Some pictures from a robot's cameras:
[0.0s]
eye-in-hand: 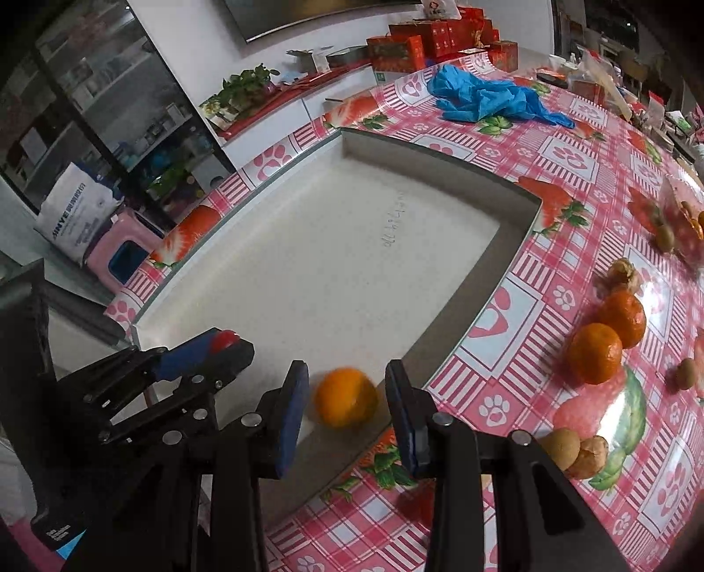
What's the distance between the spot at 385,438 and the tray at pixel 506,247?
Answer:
15.4 cm
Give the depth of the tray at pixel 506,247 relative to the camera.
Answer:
16.9 cm
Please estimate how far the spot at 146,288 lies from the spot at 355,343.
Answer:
23.5 cm
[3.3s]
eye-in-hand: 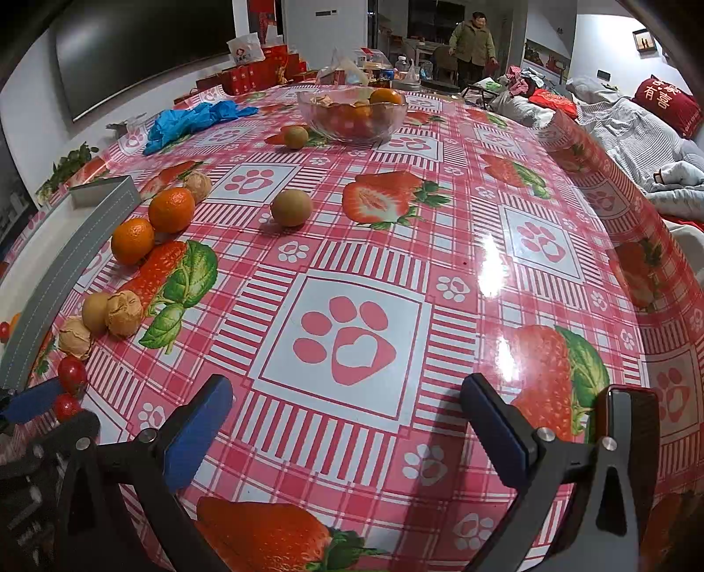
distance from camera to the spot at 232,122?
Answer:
34.9 cm
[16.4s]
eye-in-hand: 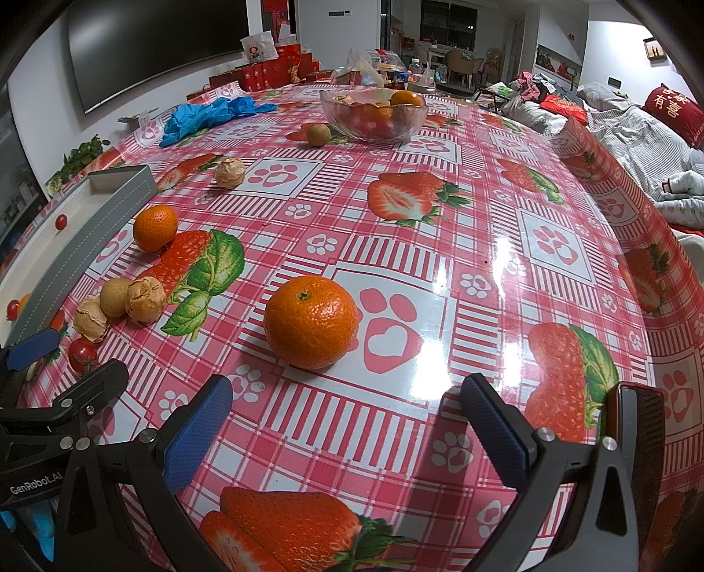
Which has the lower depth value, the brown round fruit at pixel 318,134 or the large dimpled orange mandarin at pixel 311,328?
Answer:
the large dimpled orange mandarin
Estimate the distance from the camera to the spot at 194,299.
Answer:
14.2 cm
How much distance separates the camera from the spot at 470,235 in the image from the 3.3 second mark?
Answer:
17.1 cm
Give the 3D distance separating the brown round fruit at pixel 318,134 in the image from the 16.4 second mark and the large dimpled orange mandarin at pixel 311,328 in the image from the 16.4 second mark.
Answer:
23.3 cm
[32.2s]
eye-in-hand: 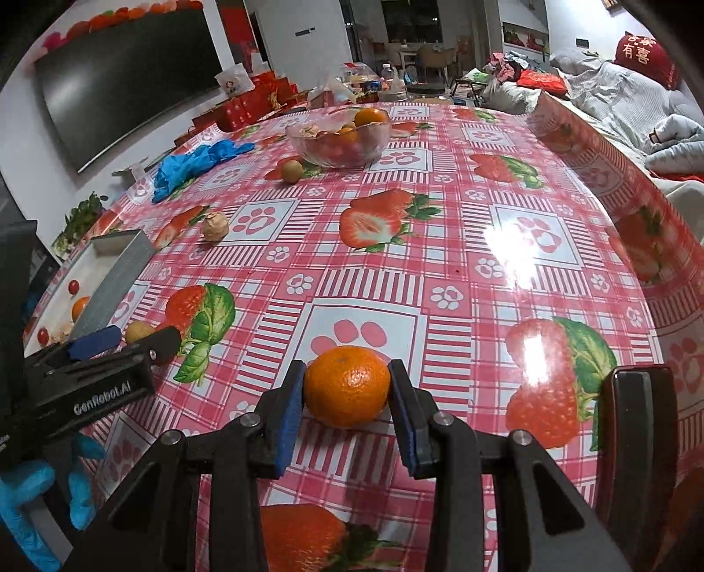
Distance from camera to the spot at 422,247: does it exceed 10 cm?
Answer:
yes
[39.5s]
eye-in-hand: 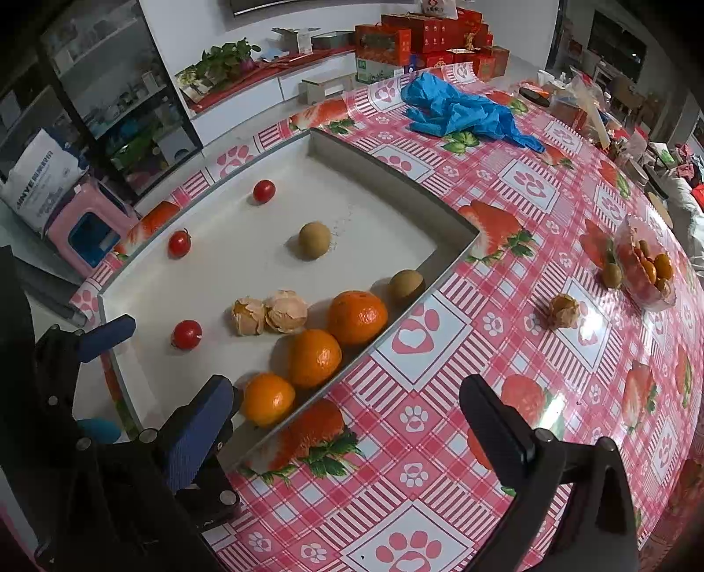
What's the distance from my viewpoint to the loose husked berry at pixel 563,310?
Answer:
16.3 cm
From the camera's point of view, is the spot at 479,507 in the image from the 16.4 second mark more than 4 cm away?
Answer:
yes
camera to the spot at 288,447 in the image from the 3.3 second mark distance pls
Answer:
9.8 cm
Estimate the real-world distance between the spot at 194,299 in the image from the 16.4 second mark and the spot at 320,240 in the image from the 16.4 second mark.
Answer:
8.6 cm
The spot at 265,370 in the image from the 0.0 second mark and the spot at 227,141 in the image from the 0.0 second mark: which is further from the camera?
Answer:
the spot at 227,141 in the image from the 0.0 second mark
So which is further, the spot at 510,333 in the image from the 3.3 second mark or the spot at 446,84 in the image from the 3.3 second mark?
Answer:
the spot at 446,84 in the image from the 3.3 second mark
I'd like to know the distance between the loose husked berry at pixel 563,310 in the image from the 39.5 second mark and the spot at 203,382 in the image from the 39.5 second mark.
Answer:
28.8 cm
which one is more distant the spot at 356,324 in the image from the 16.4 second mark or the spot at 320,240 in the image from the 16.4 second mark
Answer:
the spot at 320,240 in the image from the 16.4 second mark
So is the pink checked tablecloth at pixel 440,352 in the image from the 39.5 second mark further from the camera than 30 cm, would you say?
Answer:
no
